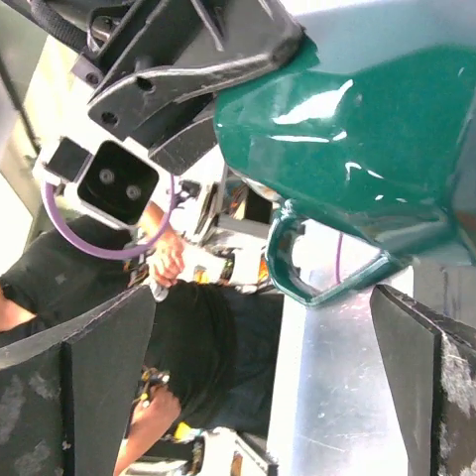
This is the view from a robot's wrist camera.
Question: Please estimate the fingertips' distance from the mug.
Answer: 8.3 centimetres

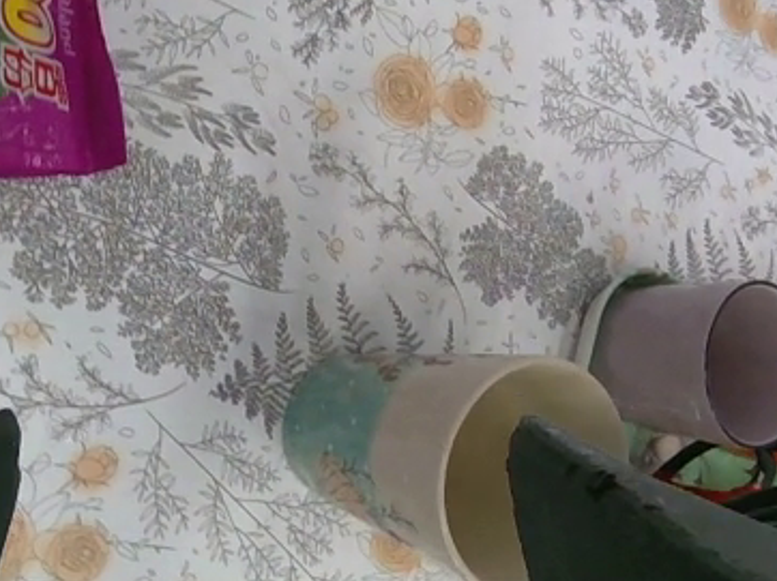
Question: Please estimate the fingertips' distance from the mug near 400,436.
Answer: 17.8 centimetres

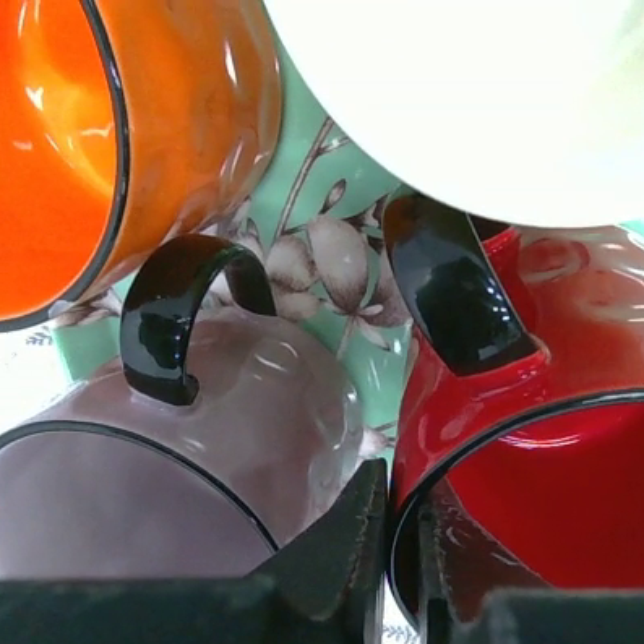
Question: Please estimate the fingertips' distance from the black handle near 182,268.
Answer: 6.7 centimetres

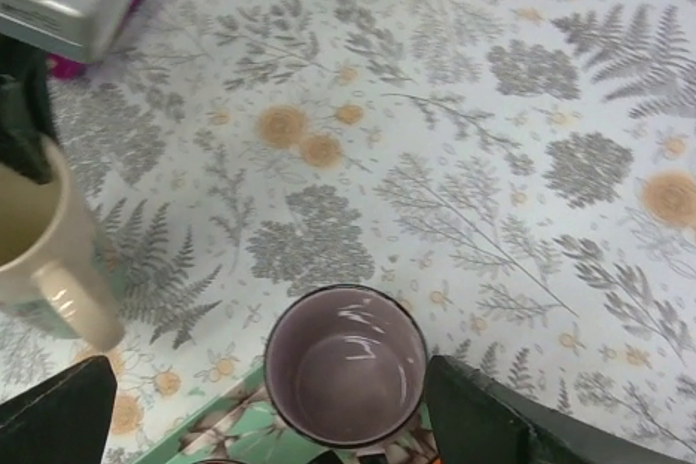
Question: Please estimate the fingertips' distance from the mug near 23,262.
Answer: 19.1 centimetres

